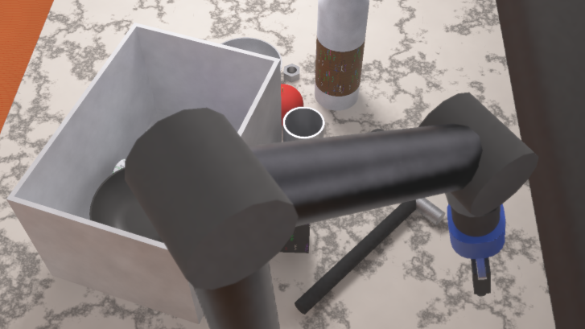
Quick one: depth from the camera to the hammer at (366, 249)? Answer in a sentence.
In camera coordinates, the hammer at (366, 249) has a depth of 1.114 metres.
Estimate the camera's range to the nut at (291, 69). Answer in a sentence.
Seen from the camera, the nut at (291, 69) lies at a depth of 1.385 metres.
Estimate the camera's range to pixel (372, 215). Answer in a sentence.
From the lens, pixel (372, 215) is about 1.182 metres away.
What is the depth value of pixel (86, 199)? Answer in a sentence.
As far as I can tell, pixel (86, 199) is 1.139 metres from the camera.
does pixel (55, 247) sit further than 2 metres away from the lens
nope
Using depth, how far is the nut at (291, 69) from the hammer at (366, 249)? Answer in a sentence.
Measured in 3D, the distance from the nut at (291, 69) to the hammer at (366, 249) is 0.446 metres.
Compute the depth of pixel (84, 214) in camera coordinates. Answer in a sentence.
The estimated depth of pixel (84, 214) from the camera is 1.145 metres.
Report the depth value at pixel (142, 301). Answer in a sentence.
Pixel (142, 301) sits 1.064 metres from the camera.
